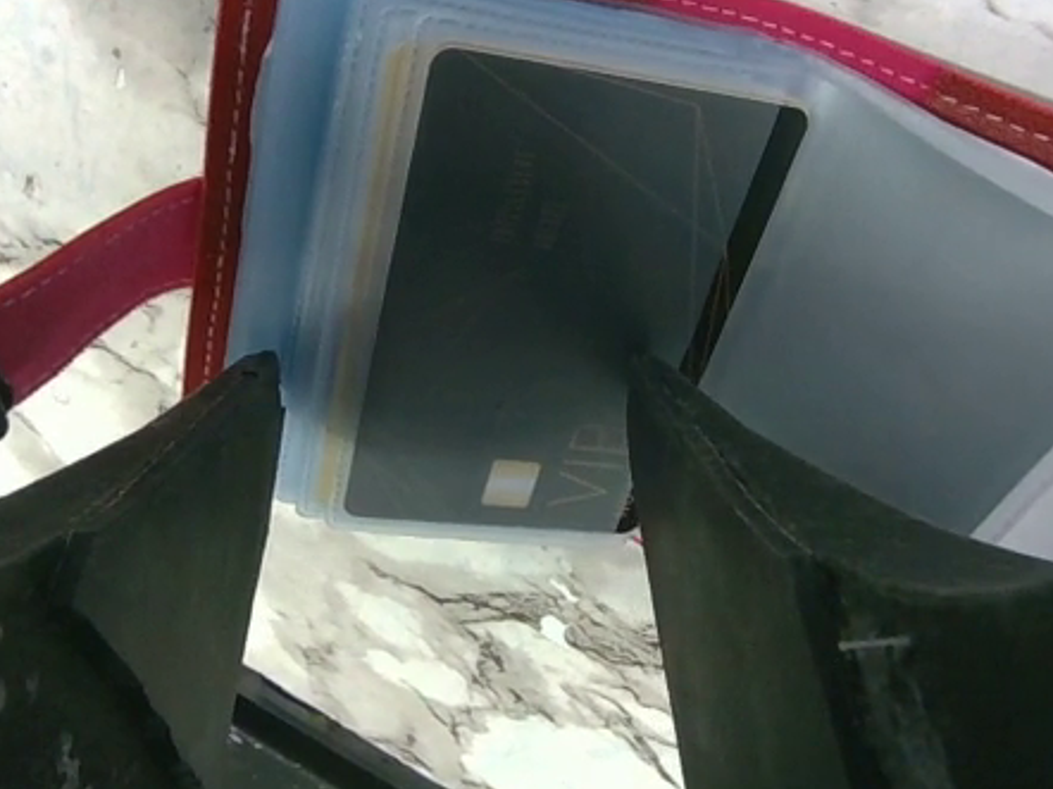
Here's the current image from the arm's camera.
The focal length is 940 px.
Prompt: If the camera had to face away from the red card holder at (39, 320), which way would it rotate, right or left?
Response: right

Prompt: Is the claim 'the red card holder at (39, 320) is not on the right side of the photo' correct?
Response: yes

